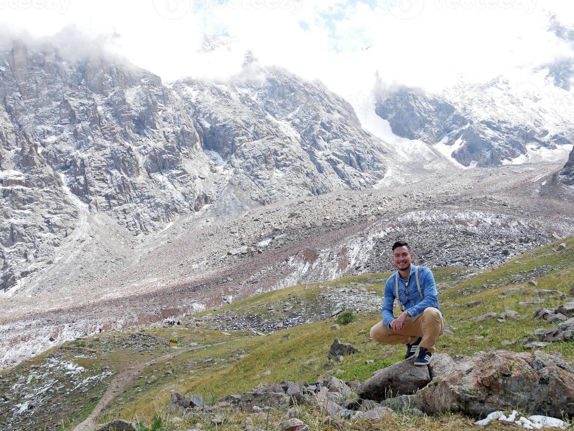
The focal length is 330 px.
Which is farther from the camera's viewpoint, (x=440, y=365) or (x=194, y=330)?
(x=194, y=330)

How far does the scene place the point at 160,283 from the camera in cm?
7841

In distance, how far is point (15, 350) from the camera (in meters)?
46.0

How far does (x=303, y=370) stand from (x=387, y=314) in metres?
8.70

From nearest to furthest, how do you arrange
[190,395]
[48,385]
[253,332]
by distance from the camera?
[190,395] < [48,385] < [253,332]

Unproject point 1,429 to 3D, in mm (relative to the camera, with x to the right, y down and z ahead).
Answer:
(-16430, 12299, 19162)

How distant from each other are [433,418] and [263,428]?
2598mm

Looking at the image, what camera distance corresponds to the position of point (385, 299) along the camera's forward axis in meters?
7.70

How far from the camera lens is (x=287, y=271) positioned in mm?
60455

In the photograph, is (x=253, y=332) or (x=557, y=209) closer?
(x=253, y=332)

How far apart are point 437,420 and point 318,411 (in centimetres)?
182

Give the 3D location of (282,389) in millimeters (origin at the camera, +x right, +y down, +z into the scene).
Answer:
(-126, 5049, 9580)

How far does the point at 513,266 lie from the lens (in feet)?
104

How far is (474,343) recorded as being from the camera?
403 inches

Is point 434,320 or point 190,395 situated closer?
point 434,320

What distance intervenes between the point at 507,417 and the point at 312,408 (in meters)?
3.02

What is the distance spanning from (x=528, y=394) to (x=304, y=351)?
1505 centimetres

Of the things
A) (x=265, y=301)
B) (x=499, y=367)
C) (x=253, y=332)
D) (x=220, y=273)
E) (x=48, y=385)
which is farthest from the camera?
(x=220, y=273)

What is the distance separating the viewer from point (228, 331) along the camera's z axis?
38.4 meters

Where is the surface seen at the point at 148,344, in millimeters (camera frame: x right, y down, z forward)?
(-13579, 12615, 32504)

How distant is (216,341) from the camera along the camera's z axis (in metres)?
34.2

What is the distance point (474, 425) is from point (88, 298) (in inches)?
3523

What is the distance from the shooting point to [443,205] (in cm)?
7448
